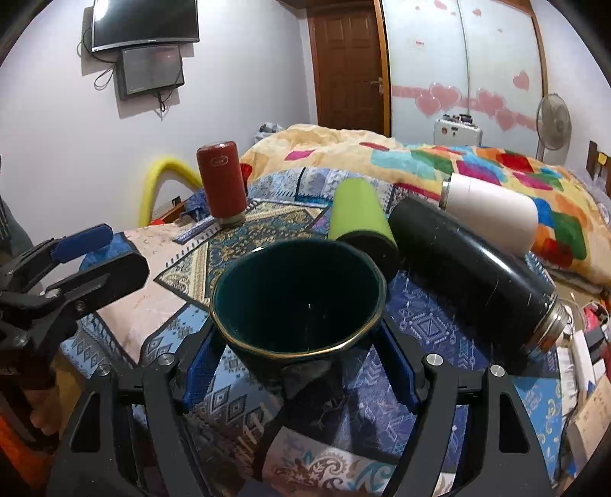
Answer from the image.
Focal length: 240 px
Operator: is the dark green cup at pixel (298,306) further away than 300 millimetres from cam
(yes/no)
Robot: No.
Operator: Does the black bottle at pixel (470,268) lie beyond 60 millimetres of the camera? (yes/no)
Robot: Yes.
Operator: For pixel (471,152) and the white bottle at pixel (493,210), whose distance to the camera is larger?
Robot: Pixel (471,152).
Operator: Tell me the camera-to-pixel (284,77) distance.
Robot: About 1907 millimetres.
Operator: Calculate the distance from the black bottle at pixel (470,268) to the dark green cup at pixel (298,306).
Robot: About 139 millimetres.
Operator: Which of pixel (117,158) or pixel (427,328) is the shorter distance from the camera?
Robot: Pixel (427,328).
